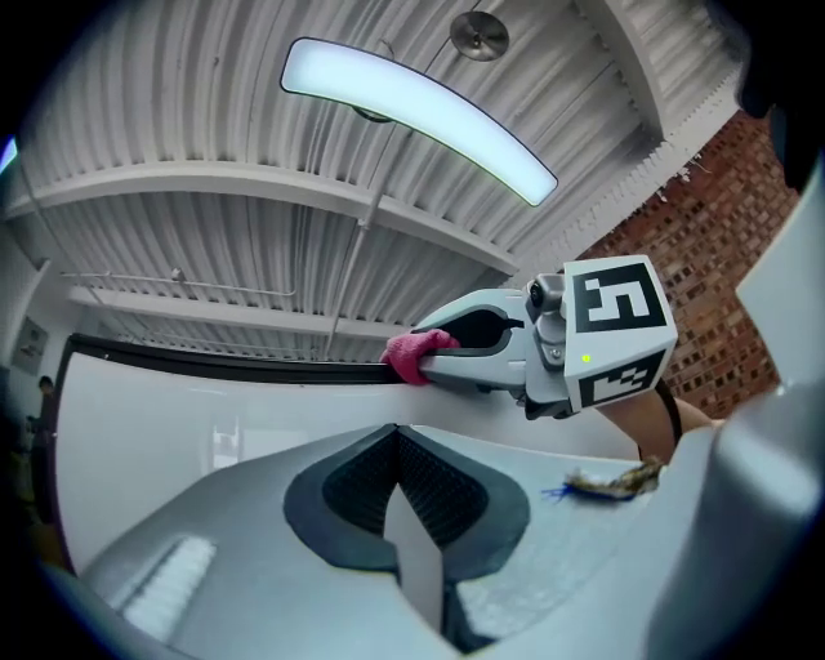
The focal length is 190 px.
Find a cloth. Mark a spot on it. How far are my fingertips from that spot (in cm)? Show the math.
Where the fingertips would meet: at (432, 417), depth ~ 11.0 cm
Cloth: at (417, 352), depth ~ 16.8 cm
Forward = object depth - fingertip depth = 16.8 - 11.0 = 5.8 cm
Right of the fingertips ~ -1.0 cm
Down from the fingertips ~ -3.2 cm
Straight-line distance = sqrt(forward**2 + right**2 + down**2) = sqrt(5.8**2 + (-1.0)**2 + (-3.2)**2) = 6.7 cm
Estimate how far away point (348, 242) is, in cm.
139.5
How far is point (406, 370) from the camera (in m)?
0.167
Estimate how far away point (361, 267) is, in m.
1.647
